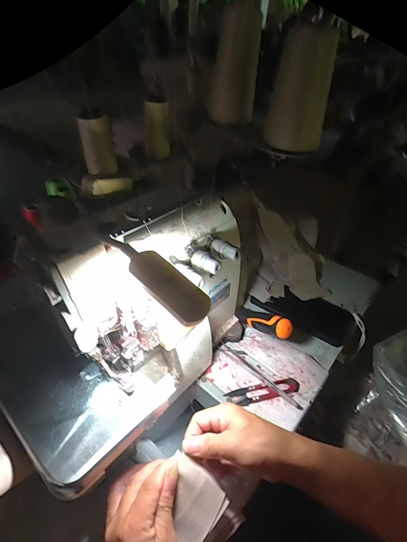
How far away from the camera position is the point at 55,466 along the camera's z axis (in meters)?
0.254

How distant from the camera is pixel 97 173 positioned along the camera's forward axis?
0.550 m

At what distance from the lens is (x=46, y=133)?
7.727ft

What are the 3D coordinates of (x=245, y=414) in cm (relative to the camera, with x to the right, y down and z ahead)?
(4.3, 14.7, 31.0)

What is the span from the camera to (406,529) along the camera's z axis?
10.34 inches

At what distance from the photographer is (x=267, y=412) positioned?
1.326 feet

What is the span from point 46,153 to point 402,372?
9.189 feet

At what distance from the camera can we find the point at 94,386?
308 millimetres

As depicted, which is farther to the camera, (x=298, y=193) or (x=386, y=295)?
(x=386, y=295)

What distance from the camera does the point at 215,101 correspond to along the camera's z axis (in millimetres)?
580

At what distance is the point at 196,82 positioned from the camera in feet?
1.938

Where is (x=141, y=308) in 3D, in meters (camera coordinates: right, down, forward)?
(-0.062, 0.037, 0.305)

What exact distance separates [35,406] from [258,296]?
15.02 inches

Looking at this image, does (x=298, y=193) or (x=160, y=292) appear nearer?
(x=160, y=292)

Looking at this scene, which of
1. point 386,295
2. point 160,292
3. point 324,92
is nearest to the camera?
point 160,292

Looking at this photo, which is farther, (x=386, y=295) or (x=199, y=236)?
(x=386, y=295)

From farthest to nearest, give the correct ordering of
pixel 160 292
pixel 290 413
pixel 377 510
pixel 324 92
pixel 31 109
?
pixel 31 109, pixel 324 92, pixel 290 413, pixel 377 510, pixel 160 292

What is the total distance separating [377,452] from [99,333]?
1.459 ft

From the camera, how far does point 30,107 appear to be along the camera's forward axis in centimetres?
221.0

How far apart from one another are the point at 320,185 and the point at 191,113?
0.996 feet

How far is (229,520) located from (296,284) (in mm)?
370

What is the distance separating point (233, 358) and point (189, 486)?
0.193m

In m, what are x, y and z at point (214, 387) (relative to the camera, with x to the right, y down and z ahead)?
(0.015, 0.164, 0.428)
